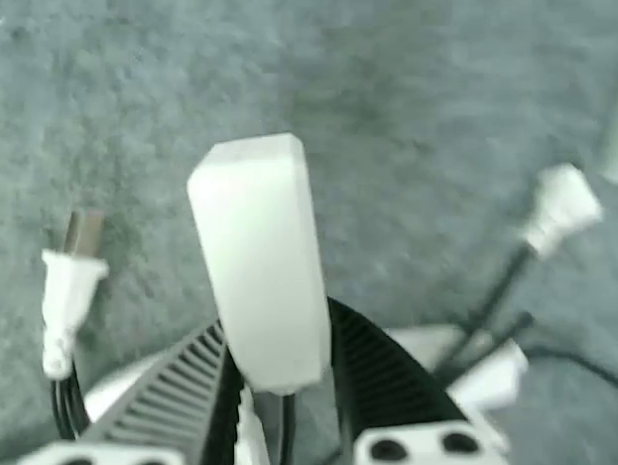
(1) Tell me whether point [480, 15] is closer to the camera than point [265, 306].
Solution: no
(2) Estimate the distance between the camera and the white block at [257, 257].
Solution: The estimated depth of the white block at [257, 257] from the camera is 92 millimetres.
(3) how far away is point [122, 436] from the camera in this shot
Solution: Relative to the camera, point [122, 436] sits at a depth of 79 millimetres.
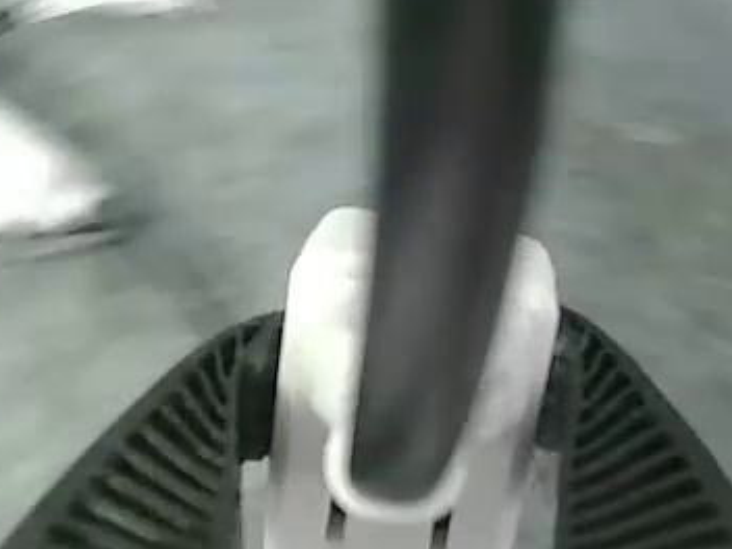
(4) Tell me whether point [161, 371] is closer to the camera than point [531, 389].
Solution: no
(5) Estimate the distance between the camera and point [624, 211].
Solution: The estimated depth of point [624, 211] from the camera is 231 millimetres.
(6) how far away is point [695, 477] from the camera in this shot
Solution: Relative to the camera, point [695, 477] sits at a depth of 97 millimetres.
